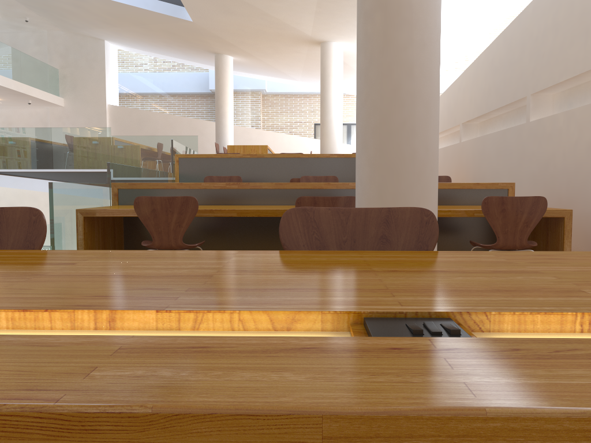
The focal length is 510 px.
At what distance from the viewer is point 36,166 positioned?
31.1 ft

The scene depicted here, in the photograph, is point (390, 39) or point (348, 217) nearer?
point (348, 217)

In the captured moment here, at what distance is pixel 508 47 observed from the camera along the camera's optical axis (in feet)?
18.0

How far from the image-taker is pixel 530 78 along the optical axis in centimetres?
496

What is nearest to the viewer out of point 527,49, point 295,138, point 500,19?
point 527,49

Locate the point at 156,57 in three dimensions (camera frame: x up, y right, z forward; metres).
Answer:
(4.48, -3.79, 13.96)

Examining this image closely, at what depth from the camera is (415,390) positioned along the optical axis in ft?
1.06

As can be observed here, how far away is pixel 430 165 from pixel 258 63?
1032cm

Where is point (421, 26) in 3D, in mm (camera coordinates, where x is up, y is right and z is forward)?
(937, 607, 2462)

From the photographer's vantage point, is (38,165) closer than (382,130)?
No

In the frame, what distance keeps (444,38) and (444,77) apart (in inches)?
25.4

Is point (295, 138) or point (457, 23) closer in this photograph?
point (457, 23)

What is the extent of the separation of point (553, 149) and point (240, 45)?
24.9ft

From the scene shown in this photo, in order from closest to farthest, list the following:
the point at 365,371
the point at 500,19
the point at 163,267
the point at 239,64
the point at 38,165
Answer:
1. the point at 365,371
2. the point at 163,267
3. the point at 500,19
4. the point at 38,165
5. the point at 239,64

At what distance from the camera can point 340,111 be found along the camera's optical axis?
31.5ft

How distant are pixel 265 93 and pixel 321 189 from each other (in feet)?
34.4

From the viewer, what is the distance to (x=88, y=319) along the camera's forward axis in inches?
21.3

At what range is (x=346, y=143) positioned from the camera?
14.0m

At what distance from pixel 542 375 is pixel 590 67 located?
4307mm

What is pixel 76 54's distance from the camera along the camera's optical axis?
44.8 feet

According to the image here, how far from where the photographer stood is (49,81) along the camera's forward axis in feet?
43.3

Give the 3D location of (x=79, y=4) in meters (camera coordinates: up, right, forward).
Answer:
(4.36, -4.34, 10.29)

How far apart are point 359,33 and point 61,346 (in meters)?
2.50
